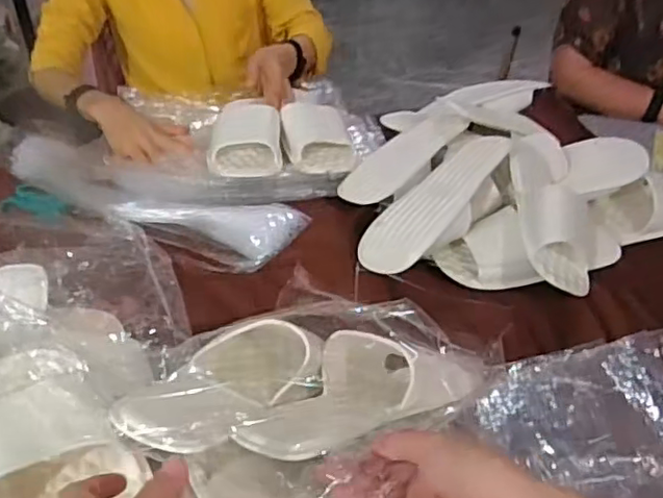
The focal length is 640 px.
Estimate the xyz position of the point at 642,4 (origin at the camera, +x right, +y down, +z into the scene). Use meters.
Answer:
(0.666, -0.509, 1.508)

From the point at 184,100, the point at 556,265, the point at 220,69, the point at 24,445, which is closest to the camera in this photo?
the point at 24,445

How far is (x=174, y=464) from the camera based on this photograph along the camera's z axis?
1.128ft

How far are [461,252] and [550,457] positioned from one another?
0.322 meters

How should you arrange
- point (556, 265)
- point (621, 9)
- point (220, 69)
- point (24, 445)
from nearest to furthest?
point (24, 445) < point (556, 265) < point (220, 69) < point (621, 9)

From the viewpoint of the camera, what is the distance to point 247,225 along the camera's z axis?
855 mm

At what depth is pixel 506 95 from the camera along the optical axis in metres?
1.192

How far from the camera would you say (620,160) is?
937mm

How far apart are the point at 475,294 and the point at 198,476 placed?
43.9 centimetres

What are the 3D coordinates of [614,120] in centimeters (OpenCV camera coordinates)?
(63.3, -27.6, 153.0)

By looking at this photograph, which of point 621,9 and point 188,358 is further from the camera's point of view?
point 621,9

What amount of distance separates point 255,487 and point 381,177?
22.63 inches

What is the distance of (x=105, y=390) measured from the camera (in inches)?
19.12

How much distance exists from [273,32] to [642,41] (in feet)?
2.702

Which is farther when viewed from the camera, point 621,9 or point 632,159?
point 621,9

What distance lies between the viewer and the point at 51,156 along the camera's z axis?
94.7 cm

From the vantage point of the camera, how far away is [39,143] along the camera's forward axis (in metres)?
0.971

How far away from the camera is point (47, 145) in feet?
3.172

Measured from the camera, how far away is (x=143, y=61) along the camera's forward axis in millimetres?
1330

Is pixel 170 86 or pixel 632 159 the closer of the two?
pixel 632 159

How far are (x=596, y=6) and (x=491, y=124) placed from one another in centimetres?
65.0

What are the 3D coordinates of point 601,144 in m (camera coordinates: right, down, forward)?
(0.370, -0.137, 0.933)

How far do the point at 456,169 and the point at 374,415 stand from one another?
44.9cm
